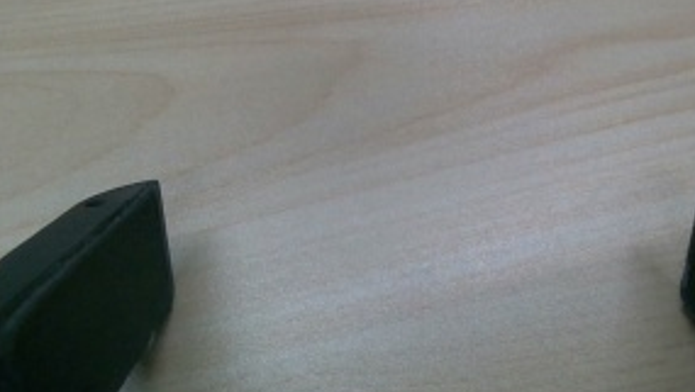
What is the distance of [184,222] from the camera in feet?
0.35

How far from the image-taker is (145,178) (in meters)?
0.11

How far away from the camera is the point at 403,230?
104 millimetres

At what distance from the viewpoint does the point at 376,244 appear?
0.339ft

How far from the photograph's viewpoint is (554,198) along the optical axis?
4.13 inches

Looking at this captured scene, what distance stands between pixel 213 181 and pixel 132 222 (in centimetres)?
3.3

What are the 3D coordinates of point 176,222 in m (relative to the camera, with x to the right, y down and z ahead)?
(-0.034, 0.005, 0.107)

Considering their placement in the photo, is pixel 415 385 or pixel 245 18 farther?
pixel 245 18

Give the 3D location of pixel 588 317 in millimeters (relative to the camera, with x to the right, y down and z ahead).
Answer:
(44, 22, 96)

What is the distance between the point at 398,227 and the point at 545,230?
0.03 metres

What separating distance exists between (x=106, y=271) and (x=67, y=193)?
4.7cm

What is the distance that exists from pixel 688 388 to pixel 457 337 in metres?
0.04

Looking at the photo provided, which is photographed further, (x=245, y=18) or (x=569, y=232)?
(x=245, y=18)

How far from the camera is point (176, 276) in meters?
0.10

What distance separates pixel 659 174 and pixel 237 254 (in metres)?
0.09

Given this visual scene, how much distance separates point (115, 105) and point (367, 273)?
67 millimetres

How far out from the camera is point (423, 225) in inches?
4.11

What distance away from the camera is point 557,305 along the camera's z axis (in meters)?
0.10

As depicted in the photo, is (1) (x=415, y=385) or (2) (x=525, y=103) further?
(2) (x=525, y=103)

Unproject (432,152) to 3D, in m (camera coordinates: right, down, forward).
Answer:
(0.018, -0.009, 0.110)

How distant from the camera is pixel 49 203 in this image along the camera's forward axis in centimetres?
10.9
